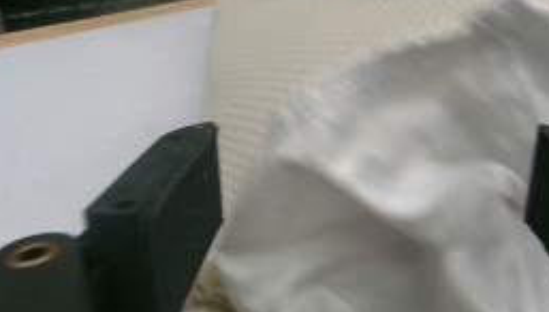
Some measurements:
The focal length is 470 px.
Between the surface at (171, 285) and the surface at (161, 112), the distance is 10 inches.
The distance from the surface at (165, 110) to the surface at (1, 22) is 55 inches.
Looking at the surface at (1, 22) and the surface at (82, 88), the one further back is the surface at (1, 22).
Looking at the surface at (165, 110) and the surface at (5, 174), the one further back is the surface at (165, 110).
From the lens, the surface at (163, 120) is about 12 inches away.
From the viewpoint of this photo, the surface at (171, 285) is 3 inches away.
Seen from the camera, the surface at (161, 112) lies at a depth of 13 inches.
